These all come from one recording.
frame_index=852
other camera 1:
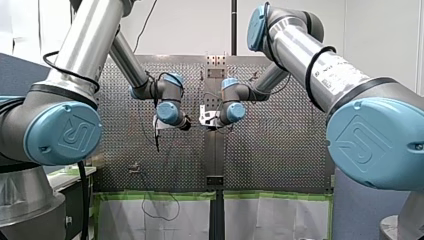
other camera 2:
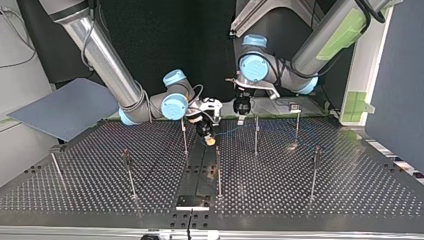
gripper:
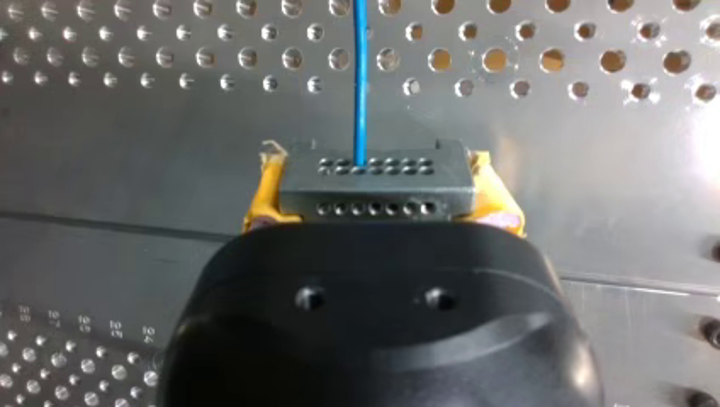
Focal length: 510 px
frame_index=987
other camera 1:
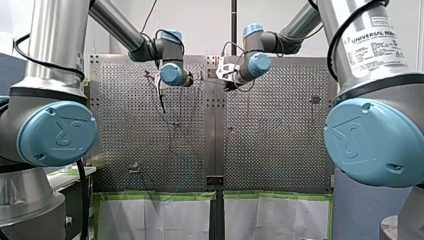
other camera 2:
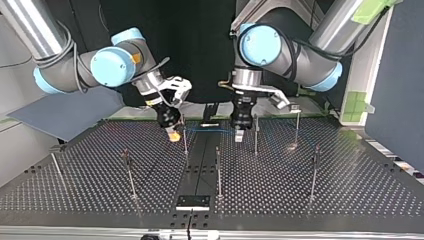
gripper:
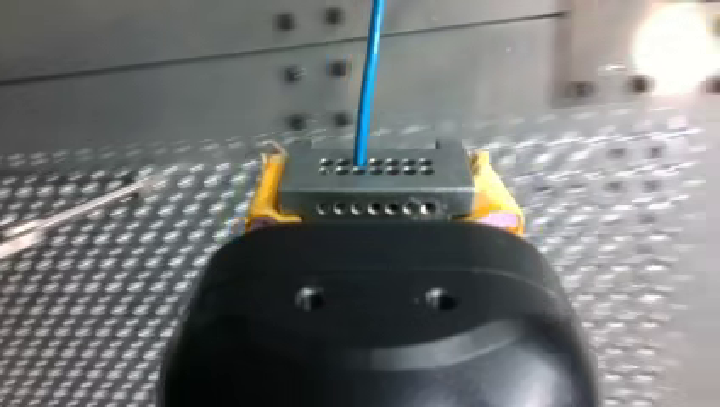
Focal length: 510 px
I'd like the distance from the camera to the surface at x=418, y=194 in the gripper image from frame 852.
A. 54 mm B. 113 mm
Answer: B
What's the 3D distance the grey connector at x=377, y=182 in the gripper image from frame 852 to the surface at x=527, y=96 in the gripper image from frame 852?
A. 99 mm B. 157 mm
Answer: A
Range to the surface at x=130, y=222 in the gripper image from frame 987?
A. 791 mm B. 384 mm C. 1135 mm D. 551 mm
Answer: B
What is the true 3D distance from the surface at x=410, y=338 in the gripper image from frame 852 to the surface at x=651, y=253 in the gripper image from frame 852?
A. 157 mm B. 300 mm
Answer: A
